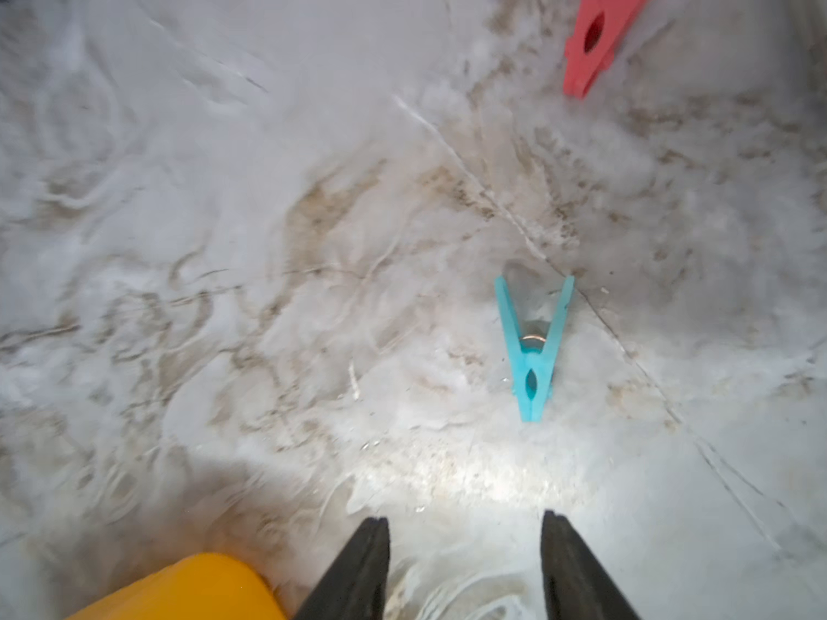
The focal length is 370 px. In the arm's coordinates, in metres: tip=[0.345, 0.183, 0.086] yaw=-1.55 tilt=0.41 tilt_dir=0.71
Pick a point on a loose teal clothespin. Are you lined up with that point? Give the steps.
Loose teal clothespin: pixel (535, 345)
Going straight down, the gripper lands at: (512, 425)
Offset right in the picture ≈ 0.010 m
Offset up in the picture ≈ 0.035 m
Picture right, in the arm's axes = (cos(yaw), sin(yaw)) = (cos(-1.55), sin(-1.55)) = (0.021, -1.000)
Picture up, in the arm's axes = (-sin(yaw), cos(yaw)) = (1.000, 0.021)
Move = offset right · picture right + offset up · picture up = 0.010 · (0.021, -1.000) + 0.035 · (1.000, 0.021) = (0.035, -0.009) m
New position = tip + move = (0.345, 0.183) + (0.035, -0.009) = (0.380, 0.174) m
Distance to move = √(0.035² + (-0.009)²) = 0.036 m
Lined up (within 0.02 m)? 0.036 ≥ 0.02, so no
